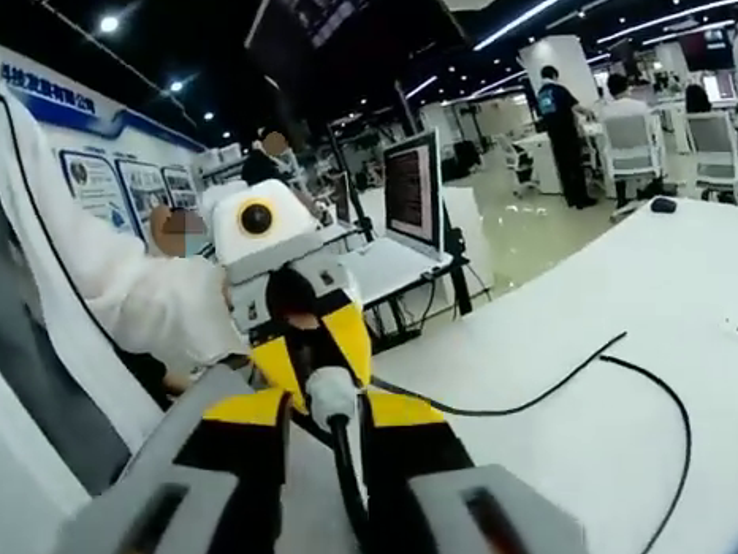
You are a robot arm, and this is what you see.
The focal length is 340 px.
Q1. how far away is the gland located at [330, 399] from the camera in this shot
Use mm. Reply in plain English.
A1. From the viewpoint of this photo, the gland located at [330, 399] is 133 mm away.

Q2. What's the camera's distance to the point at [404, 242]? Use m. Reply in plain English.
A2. The camera sees the point at [404, 242] at a depth of 0.792 m.

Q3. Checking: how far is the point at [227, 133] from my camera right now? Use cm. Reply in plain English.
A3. The point at [227, 133] appears at a camera distance of 422.9 cm.

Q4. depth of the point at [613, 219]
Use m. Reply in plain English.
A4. The point at [613, 219] appears at a camera distance of 2.482 m.

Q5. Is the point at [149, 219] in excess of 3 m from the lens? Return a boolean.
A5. False

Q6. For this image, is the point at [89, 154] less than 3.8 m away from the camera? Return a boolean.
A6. True

